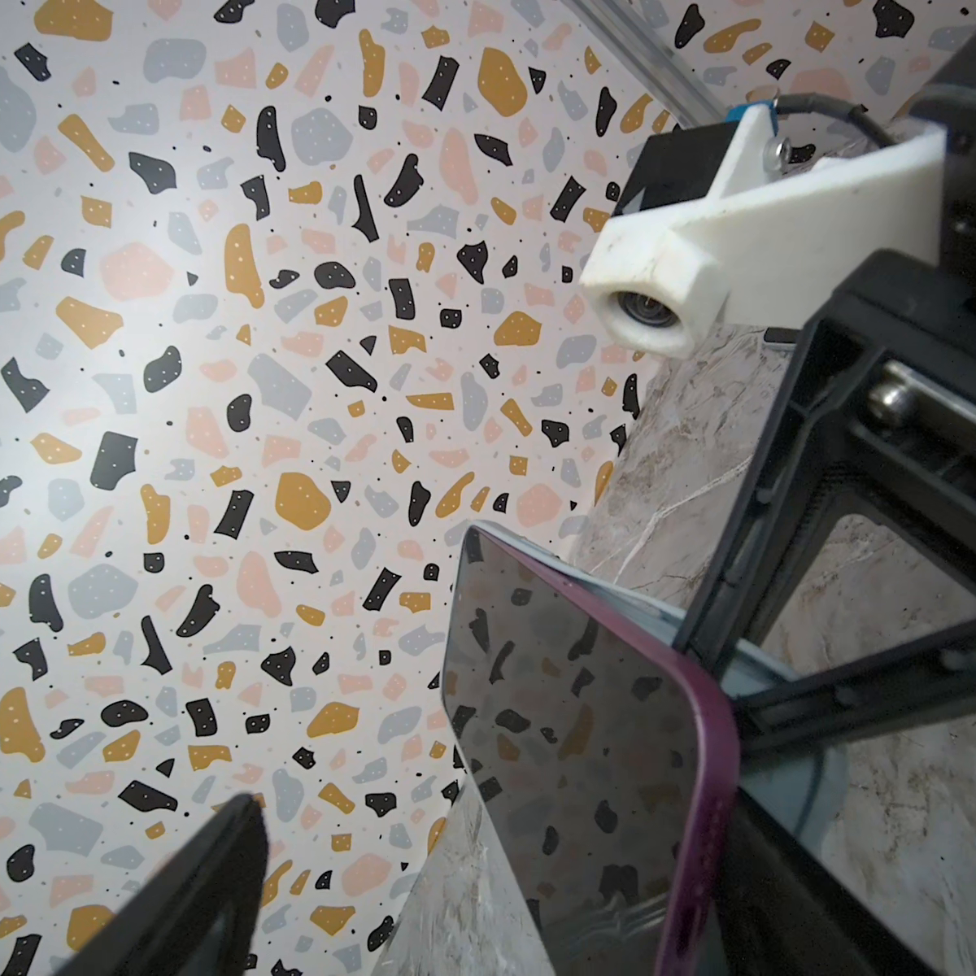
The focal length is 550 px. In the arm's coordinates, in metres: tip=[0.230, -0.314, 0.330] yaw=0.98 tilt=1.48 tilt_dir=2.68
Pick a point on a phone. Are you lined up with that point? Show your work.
Phone: pixel (592, 723)
Where the gripper would land if it went straight down: (593, 876)
Offset right in the image ≈ 0.014 m
Offset up in the image ≈ 0.020 m
Image right, in the arm's axes = (cos(yaw), sin(yaw)) = (cos(0.98), sin(0.98)) = (0.557, 0.830)
Image up, in the arm's axes = (-sin(yaw), cos(yaw)) = (-0.830, 0.557)
Move = offset right × image right + offset up × image up = 0.014 × (0.557, 0.830) + 0.020 × (-0.830, 0.557) = (-0.009, 0.023) m
Target = tip + move = (0.230, -0.314) + (-0.009, 0.023) = (0.221, -0.291) m
Length of the move = √((-0.009)² + 0.023²) = 0.025 m
Lined up (within 0.02 m)? 0.025 ≥ 0.02, so no
